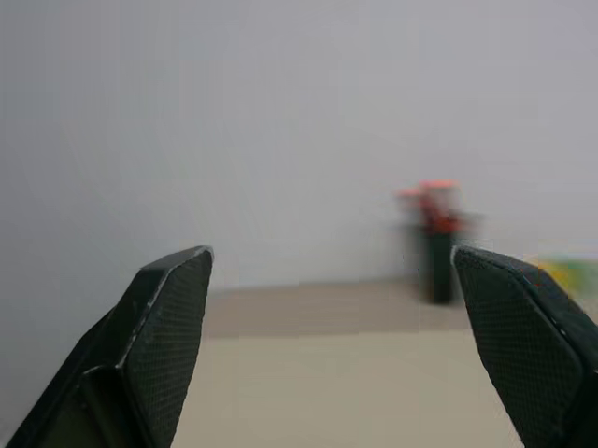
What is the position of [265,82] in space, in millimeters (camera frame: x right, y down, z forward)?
(-69, -294, 759)

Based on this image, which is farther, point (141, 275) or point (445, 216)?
point (445, 216)

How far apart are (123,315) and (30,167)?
0.998m

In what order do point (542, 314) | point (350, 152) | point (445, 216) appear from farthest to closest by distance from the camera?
point (350, 152) > point (445, 216) > point (542, 314)

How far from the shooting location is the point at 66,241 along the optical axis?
87.3 cm

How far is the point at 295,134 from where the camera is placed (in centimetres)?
76.5

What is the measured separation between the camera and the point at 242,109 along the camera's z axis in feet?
2.510

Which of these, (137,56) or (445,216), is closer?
(445,216)

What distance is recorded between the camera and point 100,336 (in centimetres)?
6.0

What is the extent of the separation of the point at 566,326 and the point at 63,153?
0.977 meters

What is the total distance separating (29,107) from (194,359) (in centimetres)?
98.1

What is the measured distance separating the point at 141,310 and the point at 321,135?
730 millimetres

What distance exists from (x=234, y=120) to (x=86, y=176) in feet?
1.203

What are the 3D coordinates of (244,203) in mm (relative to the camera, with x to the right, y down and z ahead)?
(-117, -47, 790)

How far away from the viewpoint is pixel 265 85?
0.759 m

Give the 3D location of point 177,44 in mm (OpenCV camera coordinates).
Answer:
(-253, -375, 759)

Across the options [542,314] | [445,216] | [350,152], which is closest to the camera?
[542,314]

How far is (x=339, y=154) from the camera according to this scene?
0.762 m

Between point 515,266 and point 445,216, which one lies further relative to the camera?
point 445,216

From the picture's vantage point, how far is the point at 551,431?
0.064m

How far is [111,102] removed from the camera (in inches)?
31.16

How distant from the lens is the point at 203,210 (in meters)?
0.805
